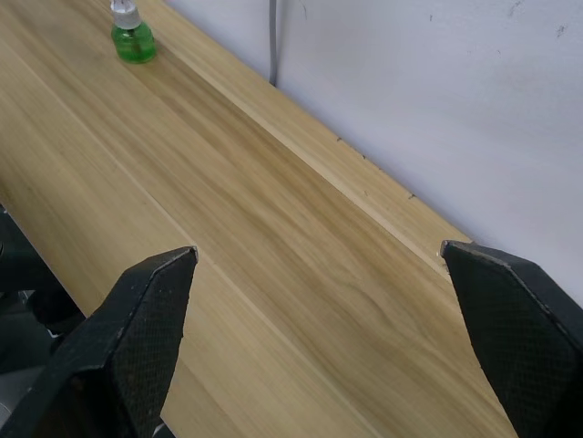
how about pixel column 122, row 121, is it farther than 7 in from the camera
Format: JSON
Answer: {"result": true}
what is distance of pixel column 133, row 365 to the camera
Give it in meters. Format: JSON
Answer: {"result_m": 0.063}
